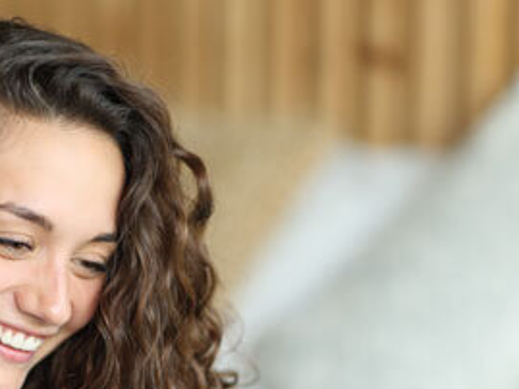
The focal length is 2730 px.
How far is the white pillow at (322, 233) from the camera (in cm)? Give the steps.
Opposite edges: (422, 151), (240, 344)
Physical size ~ 26.6 cm
Apparent size = sqrt((422 - 240)**2 + (344 - 151)**2) = 265 px
Distance from the camera = focal length * physical size / apparent size = 2730 * 26.6 / 265 = 274.0 cm
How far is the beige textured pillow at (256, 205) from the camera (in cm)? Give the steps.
Opposite edges: (228, 114), (228, 296)
Physical size ~ 18.8 cm
Apparent size = 296 - 114 = 182 px
Distance from the camera = focal length * physical size / apparent size = 2730 * 18.8 / 182 = 282.0 cm
